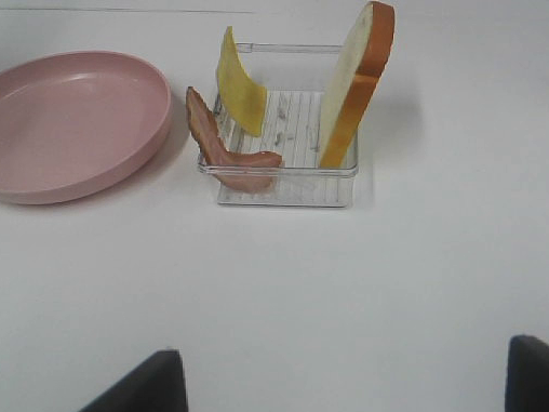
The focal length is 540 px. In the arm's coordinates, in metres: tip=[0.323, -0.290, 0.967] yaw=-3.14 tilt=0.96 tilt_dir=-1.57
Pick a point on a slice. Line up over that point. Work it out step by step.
Slice: at (365, 51)
Spot straight below the gripper: below the image
Offset right in the image ≈ 0.027 m
Offset up in the image ≈ 0.314 m
Image right, in the arm's axes = (cos(yaw), sin(yaw)) = (cos(-3.14), sin(-3.14)) = (-1.000, -0.002)
Image up, in the arm's axes = (-sin(yaw), cos(yaw)) = (0.002, -1.000)
Move = offset right * image right + offset up * image up = 0.027 * (-1.000, -0.002) + 0.314 * (0.002, -1.000) = (-0.026, -0.314) m
New position = tip + move = (0.323, -0.290) + (-0.026, -0.314) = (0.297, -0.604) m
Length of the move = sqrt((-0.026)^2 + (-0.314)^2) = 0.315 m
Lined up already (within 0.02 m)? 0.315 >= 0.02, so no
